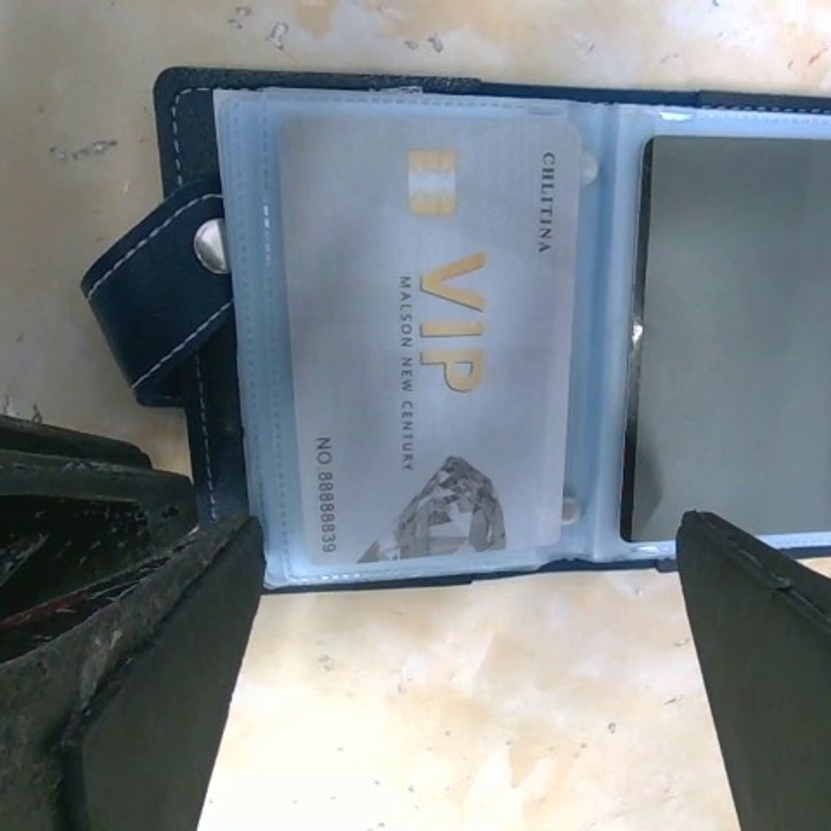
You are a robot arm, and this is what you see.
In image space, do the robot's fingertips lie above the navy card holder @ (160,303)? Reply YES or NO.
NO.
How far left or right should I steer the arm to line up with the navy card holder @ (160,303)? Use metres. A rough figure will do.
left 0.05
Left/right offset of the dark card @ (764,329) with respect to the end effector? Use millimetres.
right 64
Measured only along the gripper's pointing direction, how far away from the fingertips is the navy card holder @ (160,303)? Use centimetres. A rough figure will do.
2
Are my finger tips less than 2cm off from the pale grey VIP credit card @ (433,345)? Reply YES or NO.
NO.
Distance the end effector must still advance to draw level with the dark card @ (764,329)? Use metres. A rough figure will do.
0.04
